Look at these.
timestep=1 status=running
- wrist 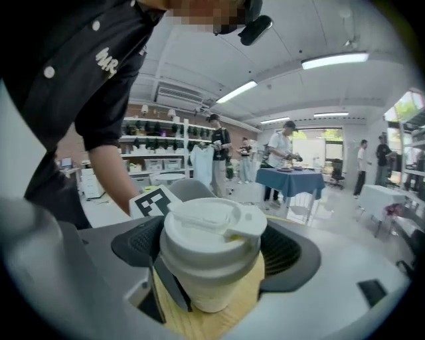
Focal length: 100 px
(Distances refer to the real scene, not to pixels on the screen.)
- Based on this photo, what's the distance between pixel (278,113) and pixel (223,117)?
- Around 7.2 ft.
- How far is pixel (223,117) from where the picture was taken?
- Around 12.4 ft.
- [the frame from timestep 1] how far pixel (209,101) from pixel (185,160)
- Around 7.2 ft.
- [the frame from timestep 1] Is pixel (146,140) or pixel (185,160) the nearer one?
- Pixel (146,140).
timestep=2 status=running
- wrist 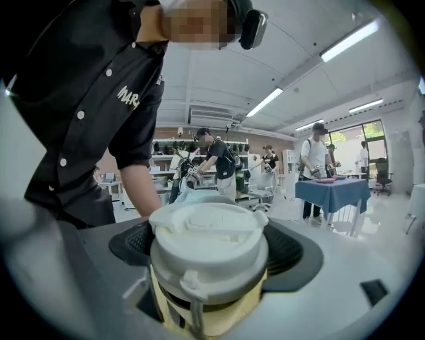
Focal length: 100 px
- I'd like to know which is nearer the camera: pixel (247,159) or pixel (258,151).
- Pixel (247,159).
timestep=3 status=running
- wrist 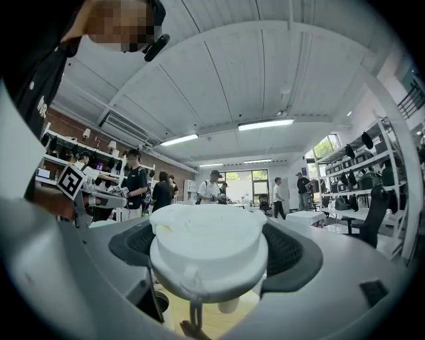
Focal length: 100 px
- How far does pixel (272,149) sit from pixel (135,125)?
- Around 15.6 ft.
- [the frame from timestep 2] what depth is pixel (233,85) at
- Around 6.2 ft.
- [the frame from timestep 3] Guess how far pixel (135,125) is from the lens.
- Around 7.4 ft.
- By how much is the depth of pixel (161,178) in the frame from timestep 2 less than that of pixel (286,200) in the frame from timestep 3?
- 5.4 ft.
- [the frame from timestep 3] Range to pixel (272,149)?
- Around 11.9 ft.
